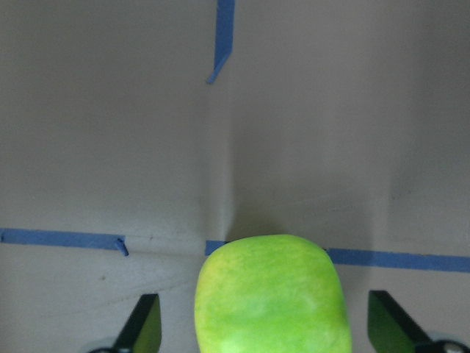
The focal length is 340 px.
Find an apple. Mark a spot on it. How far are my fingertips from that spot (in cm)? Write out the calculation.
Where the fingertips would meet: at (261, 299), depth ~ 16.0 cm
Apple: at (269, 297), depth ~ 15.3 cm
Ahead = object depth - fingertip depth = 15.3 - 16.0 = -0.7 cm
Right of the fingertips ~ 0.3 cm
Down from the fingertips ~ -0.3 cm
Total distance = sqrt(ahead**2 + right**2 + down**2) = sqrt((-0.7)**2 + 0.3**2 + (-0.3)**2) = 0.8 cm
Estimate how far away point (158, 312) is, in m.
0.146
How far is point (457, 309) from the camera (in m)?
0.210
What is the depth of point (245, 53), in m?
0.195
